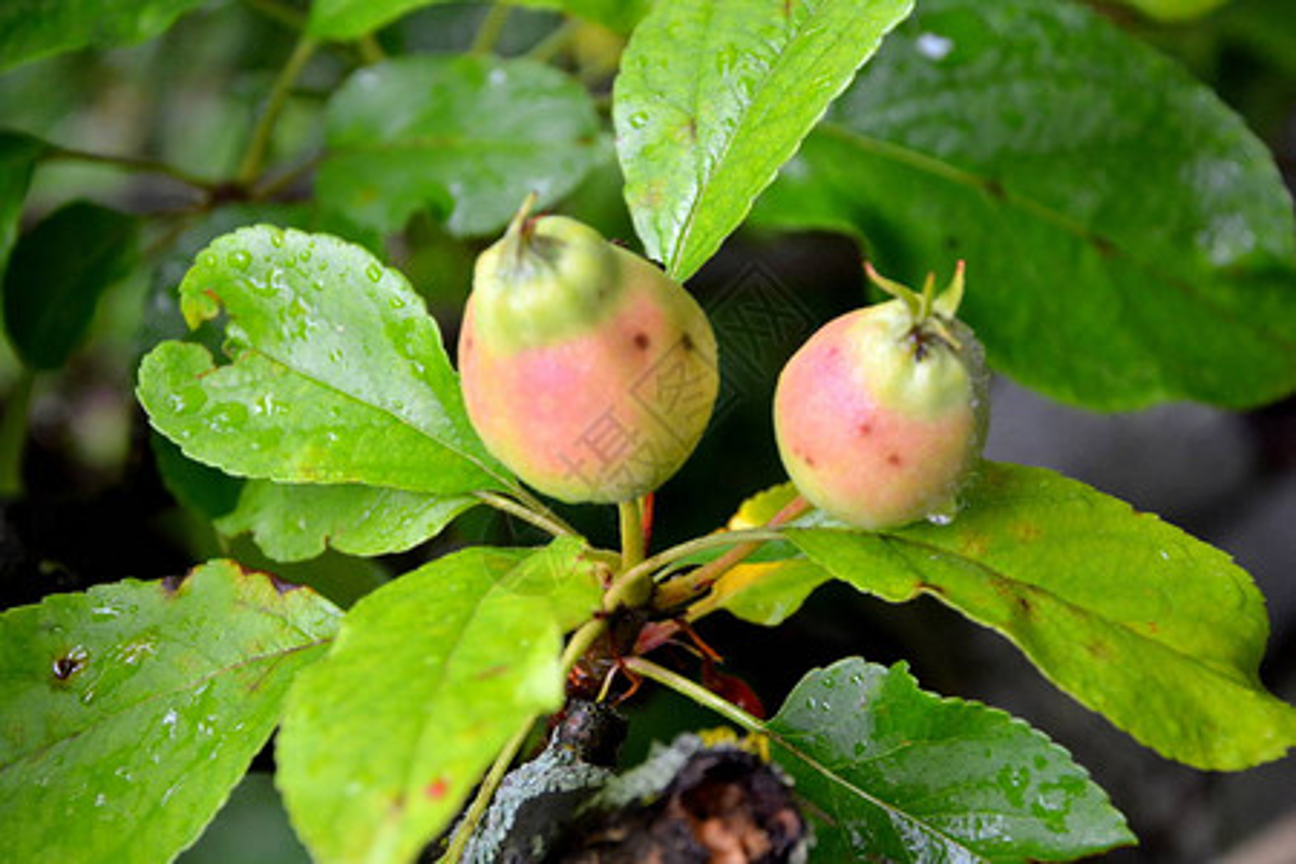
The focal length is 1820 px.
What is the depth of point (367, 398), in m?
0.228
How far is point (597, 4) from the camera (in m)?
0.300
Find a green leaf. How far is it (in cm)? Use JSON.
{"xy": [315, 372], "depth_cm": 22.8}
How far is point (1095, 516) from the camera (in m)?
0.213
